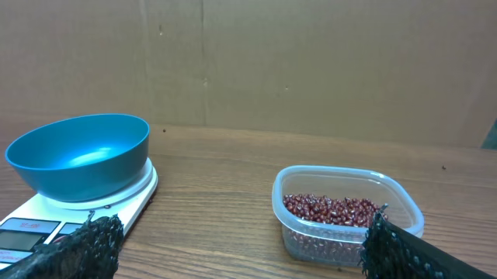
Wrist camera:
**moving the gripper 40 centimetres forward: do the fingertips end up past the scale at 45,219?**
yes

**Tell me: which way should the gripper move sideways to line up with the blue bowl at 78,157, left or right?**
left

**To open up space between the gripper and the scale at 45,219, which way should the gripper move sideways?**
right

